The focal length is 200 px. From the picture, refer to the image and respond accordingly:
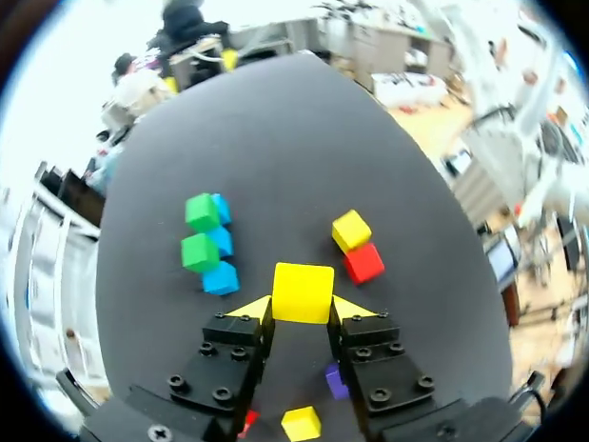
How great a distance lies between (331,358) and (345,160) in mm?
265

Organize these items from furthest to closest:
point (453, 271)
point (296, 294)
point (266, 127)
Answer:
point (266, 127), point (453, 271), point (296, 294)

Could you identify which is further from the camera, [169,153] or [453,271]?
[169,153]

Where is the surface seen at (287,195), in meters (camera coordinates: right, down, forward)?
(-0.009, -0.034, 0.270)

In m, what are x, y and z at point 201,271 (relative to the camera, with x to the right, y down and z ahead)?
(-0.101, 0.053, 0.195)

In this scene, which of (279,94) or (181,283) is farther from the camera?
(279,94)

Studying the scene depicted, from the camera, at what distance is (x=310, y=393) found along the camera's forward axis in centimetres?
15.7

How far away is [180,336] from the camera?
0.651 ft

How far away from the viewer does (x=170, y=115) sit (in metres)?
0.45

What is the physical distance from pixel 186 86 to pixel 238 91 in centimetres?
238.5

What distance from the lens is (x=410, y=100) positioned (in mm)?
1446

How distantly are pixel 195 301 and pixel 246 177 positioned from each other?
192 millimetres

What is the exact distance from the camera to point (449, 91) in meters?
1.63

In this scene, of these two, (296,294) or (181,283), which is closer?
(296,294)

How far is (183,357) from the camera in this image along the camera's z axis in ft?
0.61

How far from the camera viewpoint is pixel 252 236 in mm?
250

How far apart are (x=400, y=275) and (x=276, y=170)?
22.2 cm

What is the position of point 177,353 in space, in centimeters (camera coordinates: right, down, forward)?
(-15.6, 17.4, 18.7)

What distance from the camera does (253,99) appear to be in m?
0.40

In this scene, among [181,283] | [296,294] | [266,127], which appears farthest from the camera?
[266,127]

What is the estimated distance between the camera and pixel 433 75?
4.509ft

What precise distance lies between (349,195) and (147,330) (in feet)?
1.17

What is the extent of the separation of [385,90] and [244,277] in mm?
1930
